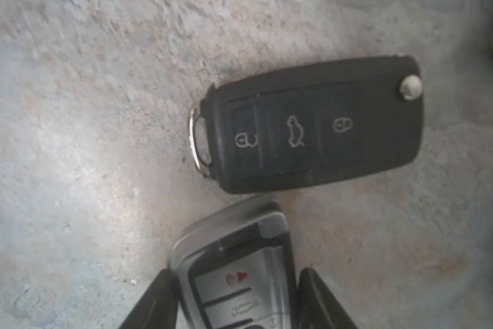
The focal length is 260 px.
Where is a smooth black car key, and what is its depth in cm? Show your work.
Location: (322, 123)
Endpoints: (190, 145), (422, 106)
Apparent size = √((422 − 190)² + (145 − 106)²) = 235 px
Real size ≈ 7.5 cm
Depth = focal length × real size ÷ apparent size = 260 × 7.5 ÷ 235 = 8.3 cm
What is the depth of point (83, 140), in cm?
8.9
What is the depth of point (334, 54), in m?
0.091
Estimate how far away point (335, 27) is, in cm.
8.9
